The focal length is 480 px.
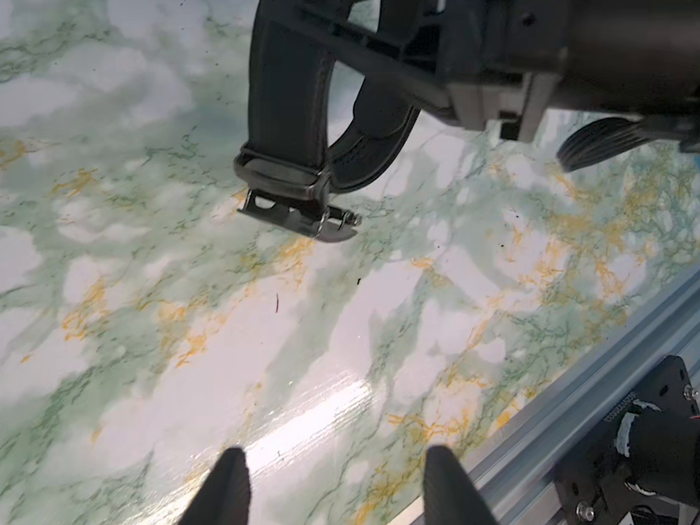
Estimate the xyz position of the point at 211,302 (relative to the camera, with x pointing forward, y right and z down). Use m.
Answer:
(0.284, -0.082, 0.021)

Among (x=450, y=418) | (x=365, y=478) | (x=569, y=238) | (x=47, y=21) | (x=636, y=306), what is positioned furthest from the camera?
(x=636, y=306)

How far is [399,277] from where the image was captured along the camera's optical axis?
0.35m

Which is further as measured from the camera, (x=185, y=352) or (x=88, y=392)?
(x=185, y=352)

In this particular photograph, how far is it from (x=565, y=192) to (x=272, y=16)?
0.37 m

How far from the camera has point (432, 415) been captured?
36.4 cm

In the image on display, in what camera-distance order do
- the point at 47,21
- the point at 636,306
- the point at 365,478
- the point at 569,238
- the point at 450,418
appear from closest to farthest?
the point at 47,21 → the point at 365,478 → the point at 450,418 → the point at 569,238 → the point at 636,306

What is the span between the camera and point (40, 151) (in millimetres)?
240

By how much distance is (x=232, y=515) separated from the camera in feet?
0.28

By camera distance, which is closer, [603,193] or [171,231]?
[171,231]

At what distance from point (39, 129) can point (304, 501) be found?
0.830ft

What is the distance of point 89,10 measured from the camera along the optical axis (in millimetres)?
250

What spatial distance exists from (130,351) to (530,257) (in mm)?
321

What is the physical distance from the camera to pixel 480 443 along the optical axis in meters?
0.39

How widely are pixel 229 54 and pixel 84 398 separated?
204mm

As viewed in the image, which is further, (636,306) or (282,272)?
(636,306)

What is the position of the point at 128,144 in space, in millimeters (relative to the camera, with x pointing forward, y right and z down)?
(261, -126, -63)

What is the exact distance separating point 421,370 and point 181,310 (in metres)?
0.18

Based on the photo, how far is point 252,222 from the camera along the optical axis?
0.30 meters

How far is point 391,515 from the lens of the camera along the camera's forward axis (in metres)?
0.34

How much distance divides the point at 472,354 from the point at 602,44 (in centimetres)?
29.0

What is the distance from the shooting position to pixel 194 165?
0.28 meters

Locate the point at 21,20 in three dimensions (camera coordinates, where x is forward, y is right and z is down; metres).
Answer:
(0.234, -0.175, -0.121)
